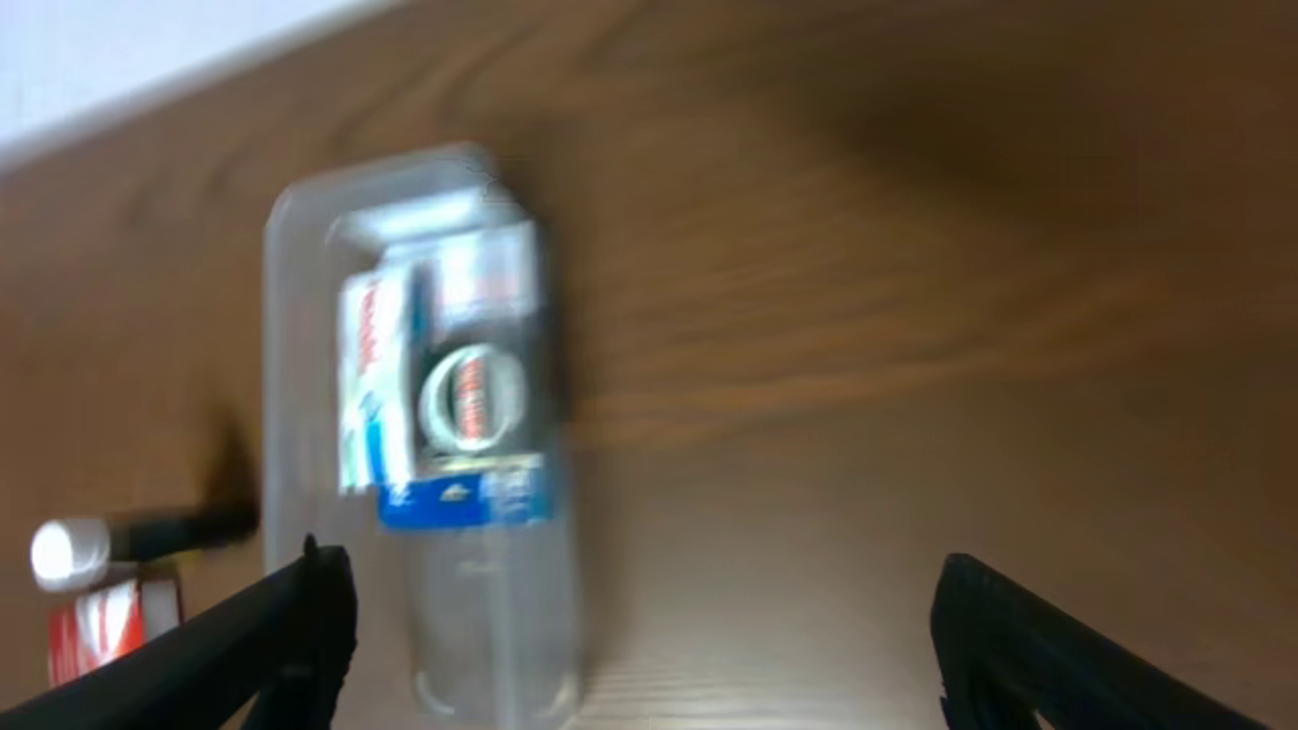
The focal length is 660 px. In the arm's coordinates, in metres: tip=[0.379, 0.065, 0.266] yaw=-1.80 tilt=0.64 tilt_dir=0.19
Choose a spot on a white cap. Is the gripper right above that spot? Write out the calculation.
White cap: at (69, 544)
Going straight down, the gripper lands at: (795, 499)
Offset right in the image: about -0.371 m
Offset up in the image: about -0.026 m
Image right, in the arm's axes = (cos(yaw), sin(yaw)) = (cos(-1.80), sin(-1.80)) = (-0.227, -0.974)
Image up, in the arm's axes = (-sin(yaw), cos(yaw)) = (0.974, -0.227)
Move = offset right * image right + offset up * image up = -0.371 * (-0.227, -0.974) + (-0.026) * (0.974, -0.227) = (0.059, 0.367) m
New position = tip + move = (0.379, 0.065) + (0.059, 0.367) = (0.438, 0.432) m
Length of the move = sqrt(0.059^2 + 0.367^2) = 0.372 m
Lined up (within 0.02 m)? 0.372 >= 0.02, so no
